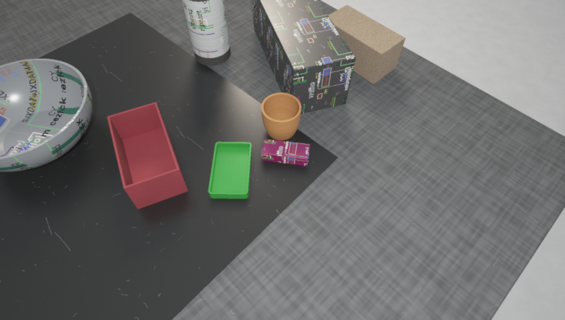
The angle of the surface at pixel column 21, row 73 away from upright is 11°.
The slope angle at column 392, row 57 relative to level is 90°.
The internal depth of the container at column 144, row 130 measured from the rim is 4.4 centimeters.
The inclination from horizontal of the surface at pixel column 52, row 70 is 79°.
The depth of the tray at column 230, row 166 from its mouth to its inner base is 0.8 centimeters.
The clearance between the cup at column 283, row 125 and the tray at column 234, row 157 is 2.7 centimeters.
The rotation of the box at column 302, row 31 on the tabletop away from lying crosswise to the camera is 73°.
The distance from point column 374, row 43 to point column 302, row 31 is 10.5 centimeters.
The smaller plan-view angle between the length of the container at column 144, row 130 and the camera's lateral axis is 66°.
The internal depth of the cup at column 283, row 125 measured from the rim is 4.0 centimeters.
